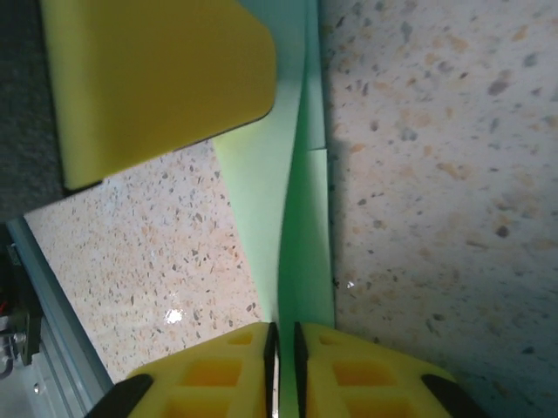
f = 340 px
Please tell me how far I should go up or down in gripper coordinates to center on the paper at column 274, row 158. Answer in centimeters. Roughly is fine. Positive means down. -4
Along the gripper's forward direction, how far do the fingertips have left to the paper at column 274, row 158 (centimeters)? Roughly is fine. 3
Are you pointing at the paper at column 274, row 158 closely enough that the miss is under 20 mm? No.
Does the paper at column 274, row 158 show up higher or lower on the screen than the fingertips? Higher.
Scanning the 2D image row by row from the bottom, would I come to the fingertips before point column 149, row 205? Yes.
